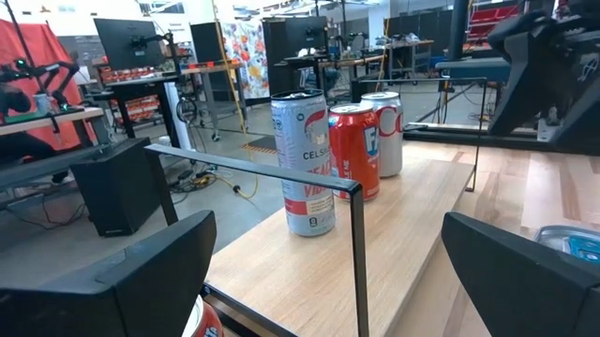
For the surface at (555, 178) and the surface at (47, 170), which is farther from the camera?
the surface at (47, 170)
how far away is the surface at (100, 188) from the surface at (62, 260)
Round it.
0.5 m
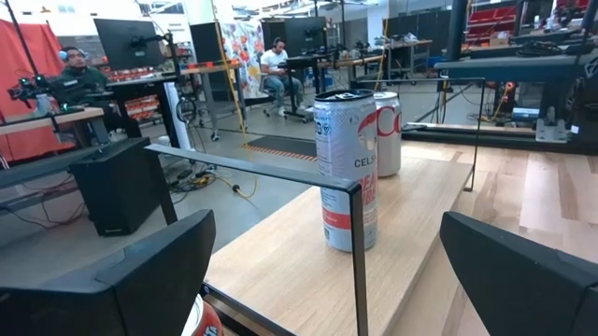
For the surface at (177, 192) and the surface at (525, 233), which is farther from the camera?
the surface at (177, 192)
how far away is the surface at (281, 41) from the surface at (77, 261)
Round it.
3.4 m
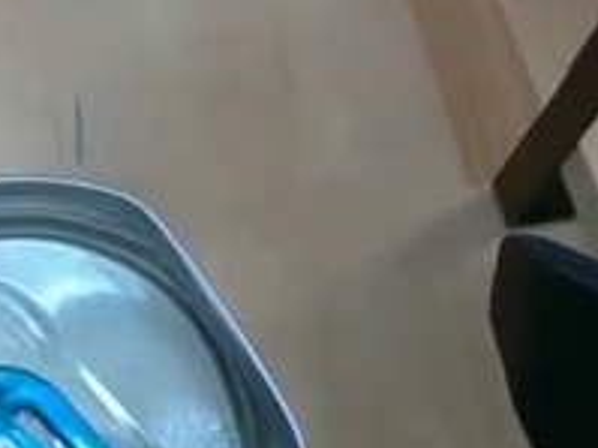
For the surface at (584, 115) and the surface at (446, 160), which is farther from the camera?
the surface at (446, 160)
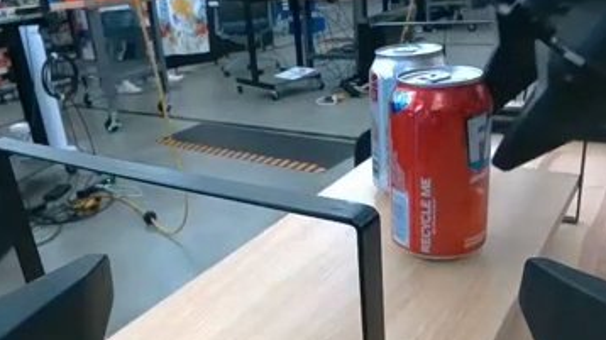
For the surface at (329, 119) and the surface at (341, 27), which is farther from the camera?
the surface at (341, 27)
